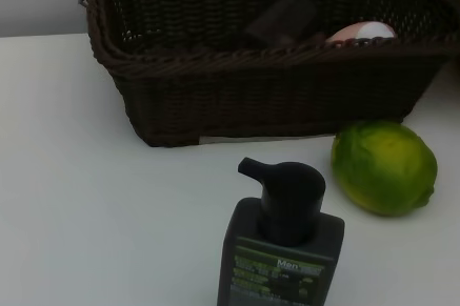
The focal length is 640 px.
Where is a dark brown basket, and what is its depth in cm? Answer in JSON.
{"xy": [156, 31], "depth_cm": 61.0}
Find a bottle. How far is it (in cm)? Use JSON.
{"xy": [282, 246], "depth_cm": 34.7}
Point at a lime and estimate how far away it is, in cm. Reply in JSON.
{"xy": [385, 167], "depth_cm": 46.0}
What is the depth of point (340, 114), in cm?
53.0
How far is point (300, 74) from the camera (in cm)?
48.0
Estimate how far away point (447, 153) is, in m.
0.54
